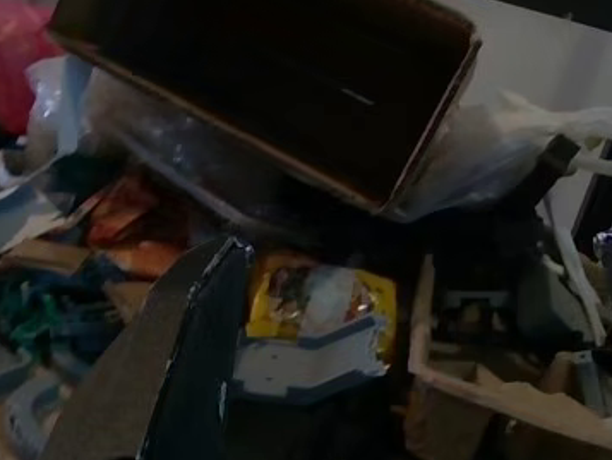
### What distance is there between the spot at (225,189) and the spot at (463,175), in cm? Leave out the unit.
18.1

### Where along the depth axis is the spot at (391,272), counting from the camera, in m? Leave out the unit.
0.498

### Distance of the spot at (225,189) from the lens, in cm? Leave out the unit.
43.4

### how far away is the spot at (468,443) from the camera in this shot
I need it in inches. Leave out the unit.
14.3

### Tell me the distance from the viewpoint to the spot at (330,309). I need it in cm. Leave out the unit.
41.7

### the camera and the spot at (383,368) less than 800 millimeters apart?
Yes.

